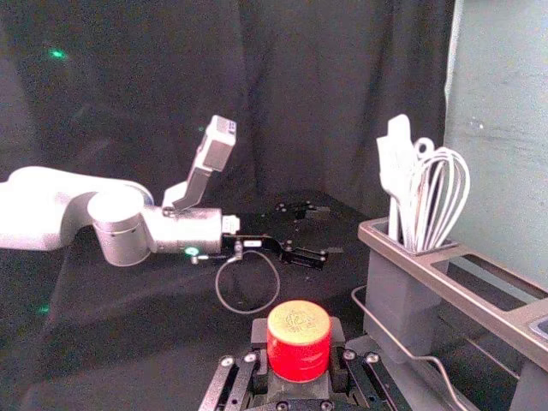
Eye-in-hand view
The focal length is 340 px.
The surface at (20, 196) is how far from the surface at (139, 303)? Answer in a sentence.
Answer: Taking depth into account, the surface at (139, 303) and the surface at (20, 196) are 20.2 centimetres apart.
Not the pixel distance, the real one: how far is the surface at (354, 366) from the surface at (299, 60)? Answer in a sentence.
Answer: The Euclidean distance from the surface at (354, 366) to the surface at (299, 60) measures 77.0 centimetres.
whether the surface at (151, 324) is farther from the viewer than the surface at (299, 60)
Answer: no
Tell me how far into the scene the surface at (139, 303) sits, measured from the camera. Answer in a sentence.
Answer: From where the picture was taken, the surface at (139, 303) is about 47.0 centimetres away.
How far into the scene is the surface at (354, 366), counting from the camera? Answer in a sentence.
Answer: The z-distance from the camera to the surface at (354, 366) is 12.8 centimetres.
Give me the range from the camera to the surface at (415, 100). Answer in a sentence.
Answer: Measured from the camera, the surface at (415, 100) is 83.8 centimetres away.
